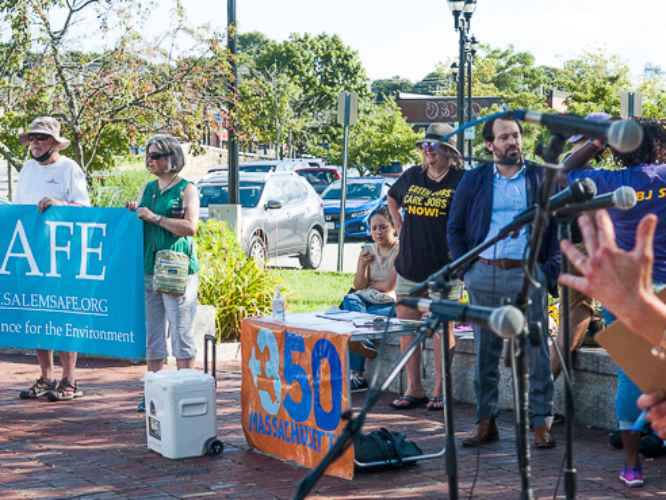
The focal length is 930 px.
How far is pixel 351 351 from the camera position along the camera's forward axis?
7733 millimetres

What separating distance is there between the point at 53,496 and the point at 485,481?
2374mm

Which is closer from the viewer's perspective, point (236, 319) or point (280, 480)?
point (280, 480)

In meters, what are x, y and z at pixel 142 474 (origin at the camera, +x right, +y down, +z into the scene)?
(-1.11, 1.31, 5.41)

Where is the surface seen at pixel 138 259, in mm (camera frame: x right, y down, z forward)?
(-1477, 72, 7065)

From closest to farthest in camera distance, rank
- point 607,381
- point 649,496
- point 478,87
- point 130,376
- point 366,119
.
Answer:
1. point 649,496
2. point 607,381
3. point 130,376
4. point 366,119
5. point 478,87

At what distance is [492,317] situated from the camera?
82.3 inches

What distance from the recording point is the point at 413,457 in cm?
549

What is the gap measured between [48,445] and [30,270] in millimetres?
2100

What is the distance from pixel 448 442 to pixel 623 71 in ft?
149

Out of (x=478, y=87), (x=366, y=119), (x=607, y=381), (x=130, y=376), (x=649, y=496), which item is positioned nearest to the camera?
(x=649, y=496)

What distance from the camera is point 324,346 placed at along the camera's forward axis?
17.1 ft

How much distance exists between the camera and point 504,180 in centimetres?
581

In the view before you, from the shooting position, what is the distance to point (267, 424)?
5736mm

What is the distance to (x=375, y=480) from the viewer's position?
17.4 ft

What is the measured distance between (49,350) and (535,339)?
6.00 metres

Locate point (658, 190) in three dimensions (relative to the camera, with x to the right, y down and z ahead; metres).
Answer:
(1.82, -0.33, 5.16)

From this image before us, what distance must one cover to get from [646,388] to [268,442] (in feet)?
12.6

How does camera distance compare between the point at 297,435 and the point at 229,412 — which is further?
the point at 229,412

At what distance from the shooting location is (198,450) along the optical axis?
5799mm

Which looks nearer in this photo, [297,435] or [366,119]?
[297,435]

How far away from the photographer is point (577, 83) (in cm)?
4898

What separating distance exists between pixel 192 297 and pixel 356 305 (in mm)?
1488
